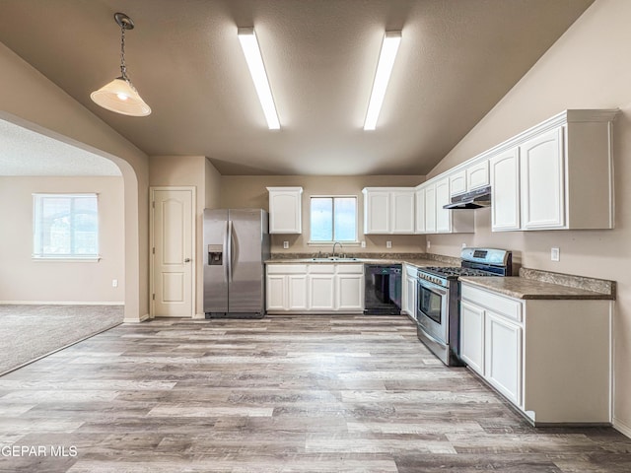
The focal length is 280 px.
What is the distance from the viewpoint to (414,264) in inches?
166

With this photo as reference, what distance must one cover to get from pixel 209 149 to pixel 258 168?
96cm

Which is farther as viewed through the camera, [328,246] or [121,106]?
[328,246]

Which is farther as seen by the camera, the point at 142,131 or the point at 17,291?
the point at 17,291

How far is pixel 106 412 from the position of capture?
83.7 inches

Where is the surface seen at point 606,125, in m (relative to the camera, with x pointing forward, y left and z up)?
(1.99, -2.08, 0.79)

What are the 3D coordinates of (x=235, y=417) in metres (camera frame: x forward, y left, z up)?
(2.06, 0.60, -1.34)

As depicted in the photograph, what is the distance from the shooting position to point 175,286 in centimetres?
461

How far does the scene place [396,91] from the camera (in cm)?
317

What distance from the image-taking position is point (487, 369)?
2.38 metres

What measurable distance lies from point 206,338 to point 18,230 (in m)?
5.04

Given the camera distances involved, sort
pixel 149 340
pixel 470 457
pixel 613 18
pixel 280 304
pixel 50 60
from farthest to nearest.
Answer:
pixel 280 304
pixel 149 340
pixel 50 60
pixel 613 18
pixel 470 457

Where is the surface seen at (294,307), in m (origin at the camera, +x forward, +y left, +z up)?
(4.72, 0.36, -1.21)

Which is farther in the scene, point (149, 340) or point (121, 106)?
point (149, 340)

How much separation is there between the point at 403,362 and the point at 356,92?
3035mm

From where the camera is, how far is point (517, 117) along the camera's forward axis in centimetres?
300

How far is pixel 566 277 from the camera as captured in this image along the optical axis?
7.63 ft

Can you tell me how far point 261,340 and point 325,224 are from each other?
8.57 ft

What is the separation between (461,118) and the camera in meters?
3.65

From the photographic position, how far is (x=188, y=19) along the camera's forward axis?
2.31 meters

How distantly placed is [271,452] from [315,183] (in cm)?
442

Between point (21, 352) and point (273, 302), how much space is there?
308 centimetres

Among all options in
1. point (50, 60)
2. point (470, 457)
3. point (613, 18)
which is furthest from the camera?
point (50, 60)
